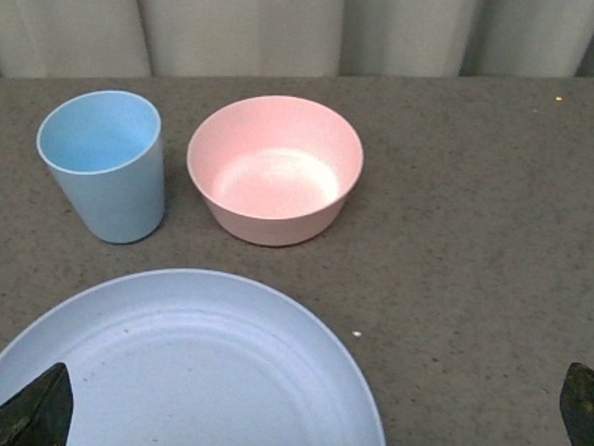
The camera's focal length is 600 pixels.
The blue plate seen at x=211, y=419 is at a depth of 32.3 cm.
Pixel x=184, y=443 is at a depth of 31.3 cm.
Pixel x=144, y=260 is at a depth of 40.2 cm.
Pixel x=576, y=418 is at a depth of 9.8 cm.
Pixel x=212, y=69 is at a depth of 54.0 cm.
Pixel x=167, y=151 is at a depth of 47.3 cm.
